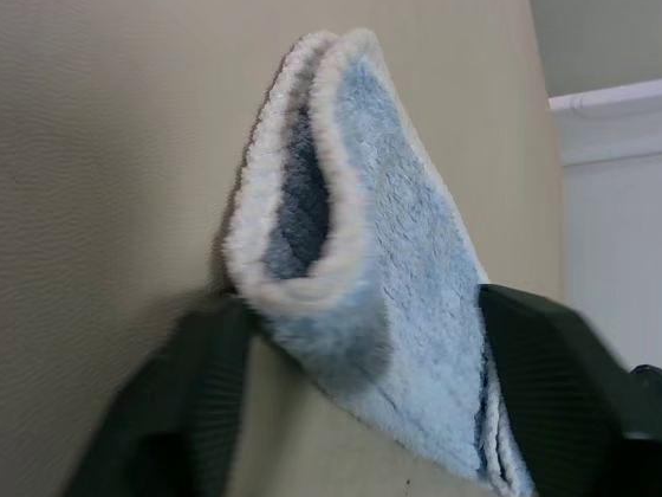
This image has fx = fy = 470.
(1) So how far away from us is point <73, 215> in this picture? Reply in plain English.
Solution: Point <73, 215> is at a depth of 3.2in.
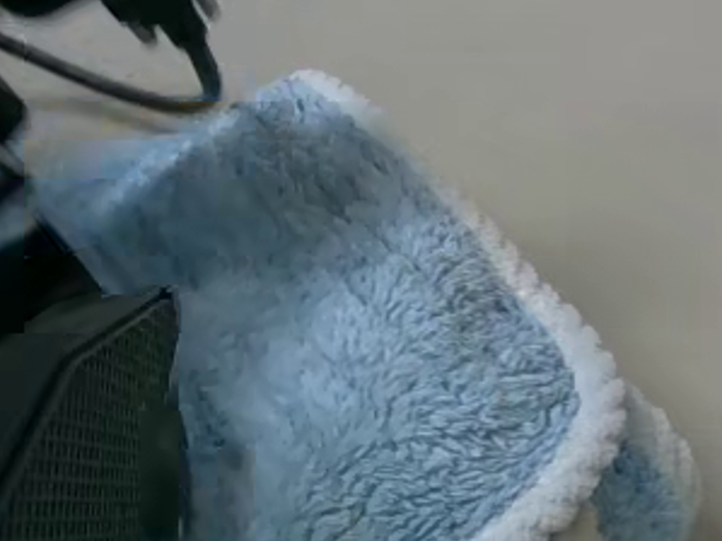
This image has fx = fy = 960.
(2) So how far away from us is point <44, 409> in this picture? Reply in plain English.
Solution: Point <44, 409> is at a depth of 2.8in.
